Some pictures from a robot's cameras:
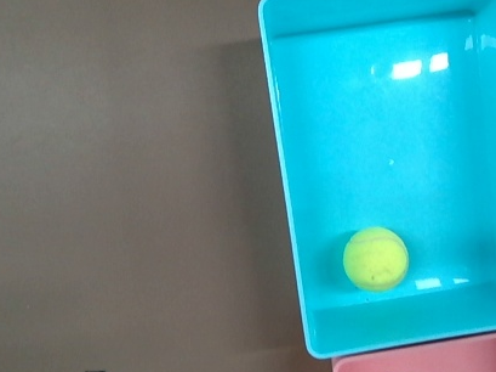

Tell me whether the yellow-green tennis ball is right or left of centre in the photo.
right

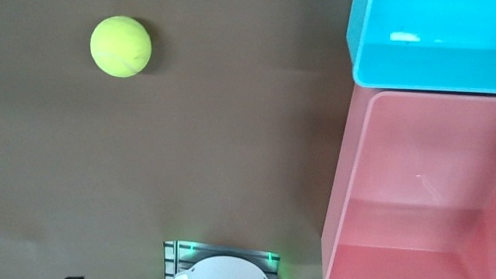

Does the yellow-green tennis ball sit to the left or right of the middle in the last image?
left

